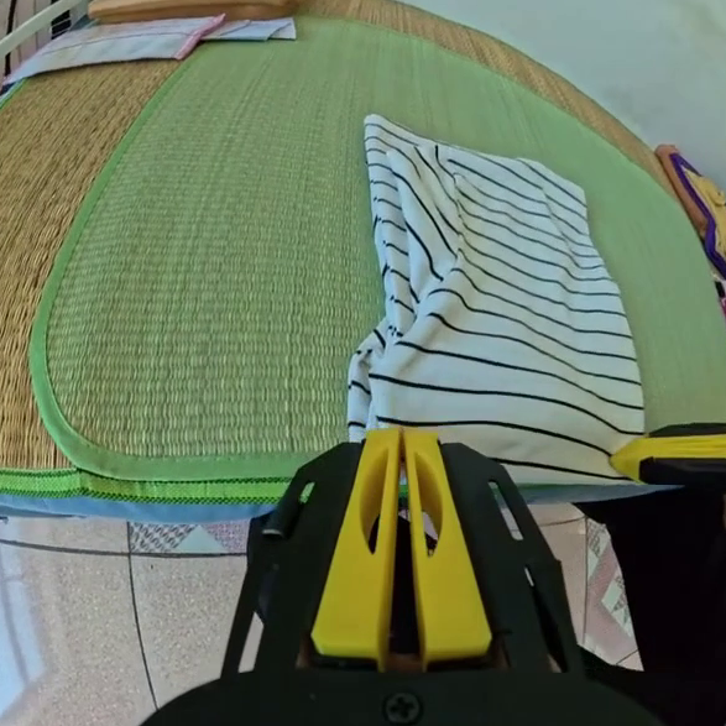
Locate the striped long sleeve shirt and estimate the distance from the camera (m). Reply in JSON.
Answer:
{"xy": [499, 298], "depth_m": 0.303}

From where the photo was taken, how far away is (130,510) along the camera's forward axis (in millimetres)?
198

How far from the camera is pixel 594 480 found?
9.89 inches

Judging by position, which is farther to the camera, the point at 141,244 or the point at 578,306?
the point at 578,306

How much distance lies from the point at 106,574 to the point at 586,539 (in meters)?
1.44

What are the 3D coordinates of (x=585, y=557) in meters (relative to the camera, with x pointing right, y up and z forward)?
(0.769, -0.636, 0.911)

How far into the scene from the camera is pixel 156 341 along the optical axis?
22.3 cm

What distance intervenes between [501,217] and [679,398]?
0.38 m

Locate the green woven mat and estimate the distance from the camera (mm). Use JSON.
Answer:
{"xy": [210, 247], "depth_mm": 261}

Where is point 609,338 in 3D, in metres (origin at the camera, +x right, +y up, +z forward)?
(0.258, 0.039, 0.318)

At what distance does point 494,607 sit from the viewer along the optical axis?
2.17 inches

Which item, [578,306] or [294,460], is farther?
[578,306]

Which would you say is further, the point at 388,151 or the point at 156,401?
the point at 388,151

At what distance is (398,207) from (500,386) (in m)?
0.18

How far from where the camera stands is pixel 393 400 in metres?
0.23

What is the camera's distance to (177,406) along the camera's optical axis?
0.21 m

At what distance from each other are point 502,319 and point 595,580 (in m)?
1.22

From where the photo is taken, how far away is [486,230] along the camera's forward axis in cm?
33.9

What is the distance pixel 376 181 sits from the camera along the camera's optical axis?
0.31 meters
